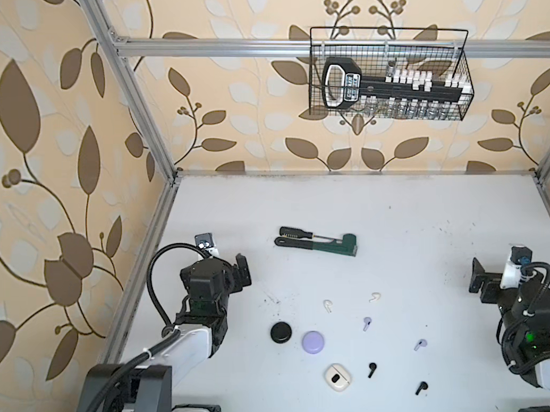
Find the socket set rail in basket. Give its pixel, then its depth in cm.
(400, 91), 84.6 cm
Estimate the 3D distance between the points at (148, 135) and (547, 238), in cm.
116.8
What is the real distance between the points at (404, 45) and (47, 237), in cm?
85.4
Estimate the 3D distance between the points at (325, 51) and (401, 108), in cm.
22.8
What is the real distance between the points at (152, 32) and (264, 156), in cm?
44.4
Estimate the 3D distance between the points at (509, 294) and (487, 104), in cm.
54.6
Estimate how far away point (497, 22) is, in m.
0.90
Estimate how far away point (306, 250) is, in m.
1.05
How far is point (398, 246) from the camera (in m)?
1.05
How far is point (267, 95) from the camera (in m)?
1.05
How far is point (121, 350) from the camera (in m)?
0.90
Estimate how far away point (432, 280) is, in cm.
98.3
